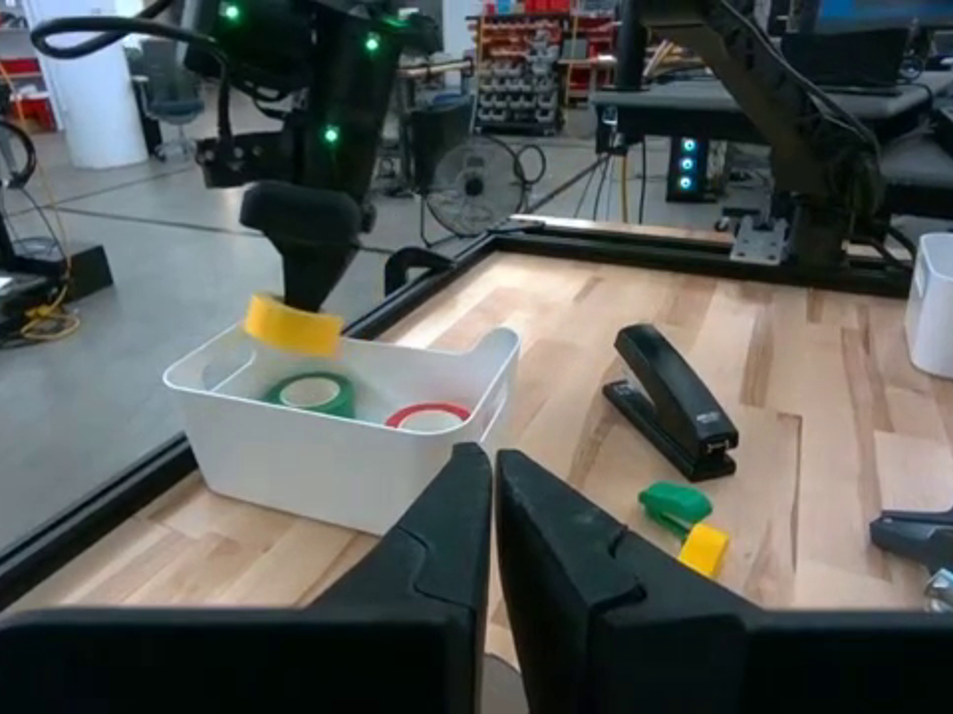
For an arm entering from the left edge of the camera's view, which of the black stapler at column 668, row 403 or the yellow tape roll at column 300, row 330 is first in line?
Options: the black stapler | the yellow tape roll
the yellow tape roll
Nudge the yellow tape roll a little leftward in the picture: are the black stapler and the yellow tape roll then closer together or further apart?
Options: closer together | further apart
further apart
